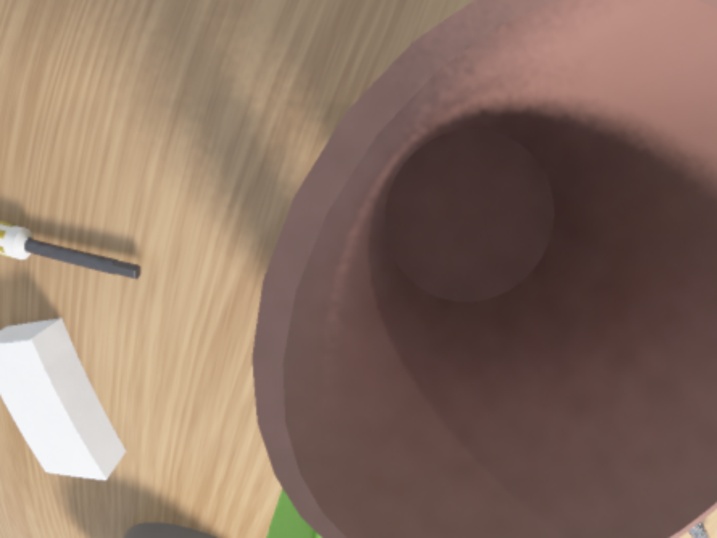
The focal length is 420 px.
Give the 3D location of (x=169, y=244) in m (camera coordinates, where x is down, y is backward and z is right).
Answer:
(-0.008, -0.140, -0.068)

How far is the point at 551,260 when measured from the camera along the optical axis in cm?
12.9

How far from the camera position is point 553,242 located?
0.428 ft

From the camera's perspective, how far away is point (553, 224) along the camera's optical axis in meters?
0.131

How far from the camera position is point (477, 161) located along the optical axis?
126 millimetres

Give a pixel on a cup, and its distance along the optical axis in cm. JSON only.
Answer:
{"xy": [553, 284], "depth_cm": 12.4}

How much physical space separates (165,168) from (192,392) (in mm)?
91

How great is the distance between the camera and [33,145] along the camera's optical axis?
0.423ft

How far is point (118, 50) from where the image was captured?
0.118m

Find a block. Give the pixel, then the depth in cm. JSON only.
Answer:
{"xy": [52, 398], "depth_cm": 13.9}

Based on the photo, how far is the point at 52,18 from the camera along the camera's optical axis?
113 millimetres

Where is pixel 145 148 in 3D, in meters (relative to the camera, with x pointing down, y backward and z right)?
(-0.041, -0.130, -0.075)

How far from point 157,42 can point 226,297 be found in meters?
0.095

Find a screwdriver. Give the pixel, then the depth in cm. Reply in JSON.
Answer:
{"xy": [24, 244], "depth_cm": 13.2}

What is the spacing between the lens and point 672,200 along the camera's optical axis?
7.3cm
